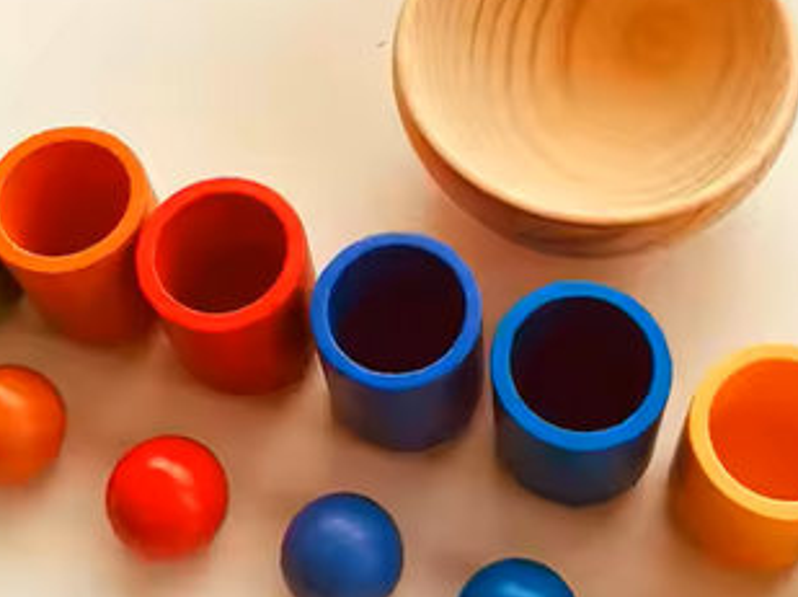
Distance from pixel (x=698, y=308) to the orange cup near (x=773, y=456)?
Answer:
Roughly 43 mm
How far is the wooden bowl near (x=595, y=73) away from the dark blue cup near (x=579, y=391)?
Answer:
Roughly 90 mm
Estimate the true distance between pixel (x=404, y=450) and pixel (x=368, y=16).
Answer:
Roughly 124 mm
Depth to the dark blue cup near (x=579, y=391), please.
Answer:
Roughly 508 mm
